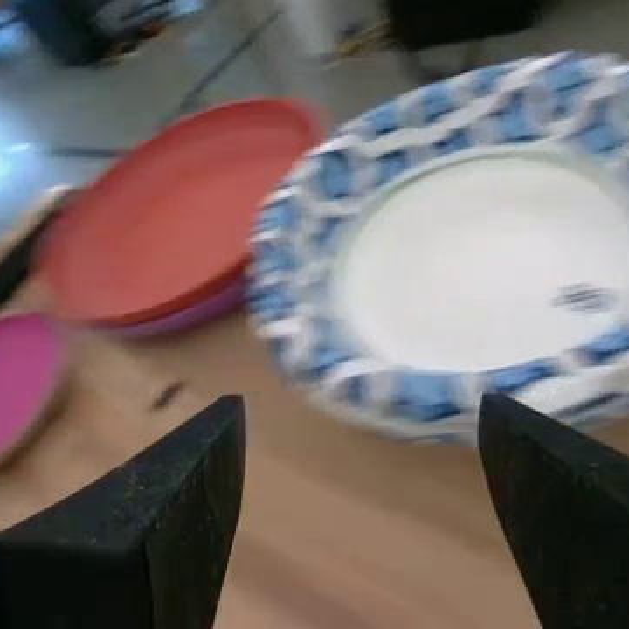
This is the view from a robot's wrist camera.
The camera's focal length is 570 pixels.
If the camera wanted to lean toward the orange plate at (x=142, y=252), which way would it lean, right or left?
Left.
Dragging the orange plate at (x=142, y=252) to the right in the image: toward the centre or away from the centre?
Toward the centre.
To put the cream-topped plate at (x=519, y=241) dead centre, is aiming the camera a bit more to the left the correct fix?
No.
